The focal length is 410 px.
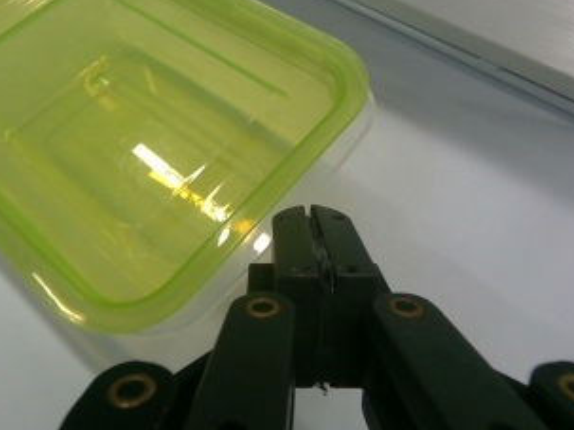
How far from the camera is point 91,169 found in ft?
0.55

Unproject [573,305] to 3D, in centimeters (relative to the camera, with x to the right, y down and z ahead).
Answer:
(9.5, 3.0, 13.9)

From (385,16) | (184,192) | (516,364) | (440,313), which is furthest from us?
(385,16)

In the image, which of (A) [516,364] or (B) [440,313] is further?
(A) [516,364]

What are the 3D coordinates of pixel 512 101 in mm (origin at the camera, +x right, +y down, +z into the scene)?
(96, -48, 178)

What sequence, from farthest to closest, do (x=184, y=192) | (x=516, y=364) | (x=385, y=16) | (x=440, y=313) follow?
(x=385, y=16) > (x=184, y=192) > (x=516, y=364) > (x=440, y=313)

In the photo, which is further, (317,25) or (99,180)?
(317,25)

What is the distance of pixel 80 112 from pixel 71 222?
56 millimetres

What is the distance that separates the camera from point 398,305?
7.5 cm

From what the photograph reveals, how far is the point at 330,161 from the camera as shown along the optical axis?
16.9 cm

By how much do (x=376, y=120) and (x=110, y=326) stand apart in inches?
5.15

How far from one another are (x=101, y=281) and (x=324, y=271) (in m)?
0.09

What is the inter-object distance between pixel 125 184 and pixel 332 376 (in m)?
0.12

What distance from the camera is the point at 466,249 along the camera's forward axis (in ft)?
0.49

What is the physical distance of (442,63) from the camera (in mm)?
190

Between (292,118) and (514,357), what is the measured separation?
12.1 cm

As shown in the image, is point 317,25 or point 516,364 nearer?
point 516,364

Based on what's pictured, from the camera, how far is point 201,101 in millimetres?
184

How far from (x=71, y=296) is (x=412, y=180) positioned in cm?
13.1

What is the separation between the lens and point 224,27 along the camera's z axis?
203mm

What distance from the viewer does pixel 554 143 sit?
168 millimetres

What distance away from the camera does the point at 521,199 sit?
0.16 metres

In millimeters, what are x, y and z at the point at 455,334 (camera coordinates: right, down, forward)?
(27, 19, 66)
